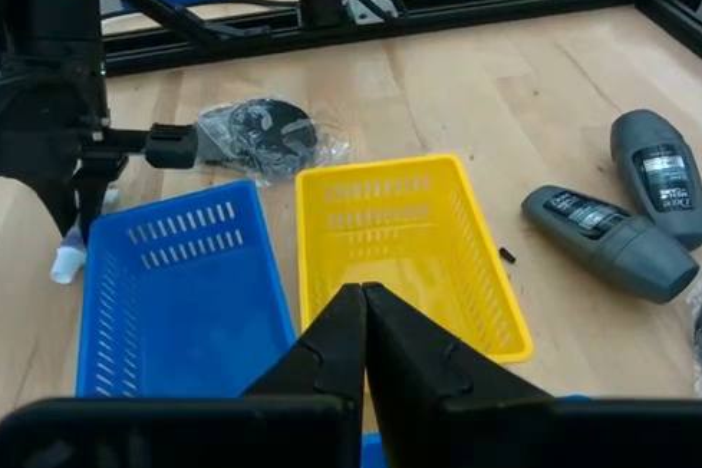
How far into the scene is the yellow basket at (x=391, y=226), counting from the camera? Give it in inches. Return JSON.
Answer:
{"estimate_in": 13.7}
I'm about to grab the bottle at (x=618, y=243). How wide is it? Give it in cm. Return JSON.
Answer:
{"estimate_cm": 4.3}
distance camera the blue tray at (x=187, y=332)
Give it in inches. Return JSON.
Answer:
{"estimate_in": 12.4}
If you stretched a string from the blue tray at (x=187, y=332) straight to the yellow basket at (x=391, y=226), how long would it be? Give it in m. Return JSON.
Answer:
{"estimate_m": 0.164}
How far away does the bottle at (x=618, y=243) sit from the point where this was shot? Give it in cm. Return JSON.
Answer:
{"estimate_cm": 28.1}
